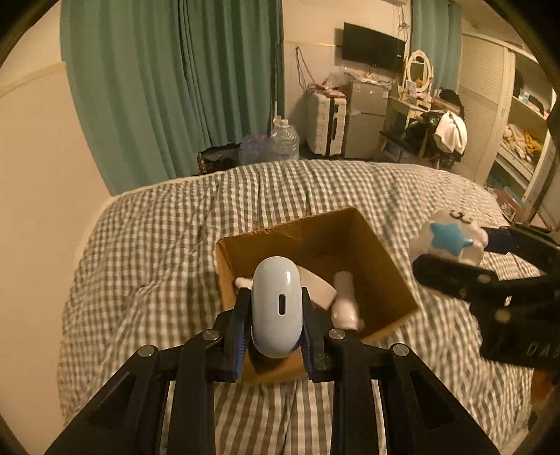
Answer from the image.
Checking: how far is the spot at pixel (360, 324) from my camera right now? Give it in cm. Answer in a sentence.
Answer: The range from the camera to the spot at pixel (360, 324) is 26.6 centimeters.
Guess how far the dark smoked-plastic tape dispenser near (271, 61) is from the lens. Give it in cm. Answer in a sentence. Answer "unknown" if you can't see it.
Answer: unknown
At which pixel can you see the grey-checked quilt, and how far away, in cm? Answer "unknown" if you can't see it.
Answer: (158, 245), 39.0 centimeters
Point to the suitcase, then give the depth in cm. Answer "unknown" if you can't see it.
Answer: (326, 123), 164.4 centimeters
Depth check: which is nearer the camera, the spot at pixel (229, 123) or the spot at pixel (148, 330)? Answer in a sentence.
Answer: Depth-wise, of the spot at pixel (229, 123) and the spot at pixel (148, 330), the nearer is the spot at pixel (148, 330).
